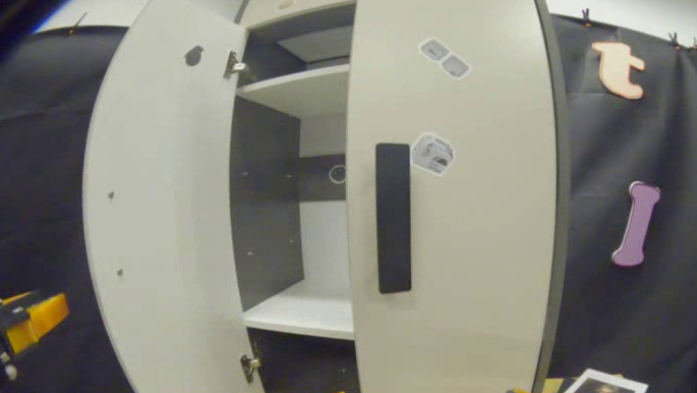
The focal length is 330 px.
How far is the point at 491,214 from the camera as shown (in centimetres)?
33.7

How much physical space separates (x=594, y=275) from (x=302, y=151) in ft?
2.952

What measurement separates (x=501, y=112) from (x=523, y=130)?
3.7 centimetres

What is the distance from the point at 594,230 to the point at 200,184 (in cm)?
97.5

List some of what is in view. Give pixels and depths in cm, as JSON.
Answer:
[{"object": "cabinet", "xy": [295, 90], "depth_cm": 54.5}]

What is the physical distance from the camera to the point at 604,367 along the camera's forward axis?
67.5 centimetres

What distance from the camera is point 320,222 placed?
0.739m

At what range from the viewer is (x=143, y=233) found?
13.44 inches

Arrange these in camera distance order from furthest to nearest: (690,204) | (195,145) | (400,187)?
(690,204) → (195,145) → (400,187)

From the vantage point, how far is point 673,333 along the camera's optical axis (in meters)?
0.566

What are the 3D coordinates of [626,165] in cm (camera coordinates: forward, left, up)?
(71.2, -79.6, 16.8)

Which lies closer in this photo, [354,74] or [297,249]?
[354,74]

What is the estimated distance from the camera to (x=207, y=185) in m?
0.462

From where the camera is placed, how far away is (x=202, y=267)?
17.13 inches

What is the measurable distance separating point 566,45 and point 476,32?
2.558 ft

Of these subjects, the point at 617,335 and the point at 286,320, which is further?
the point at 617,335

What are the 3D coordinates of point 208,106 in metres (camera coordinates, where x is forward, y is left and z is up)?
(0.456, 0.221, 0.168)

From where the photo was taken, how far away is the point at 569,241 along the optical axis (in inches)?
30.56
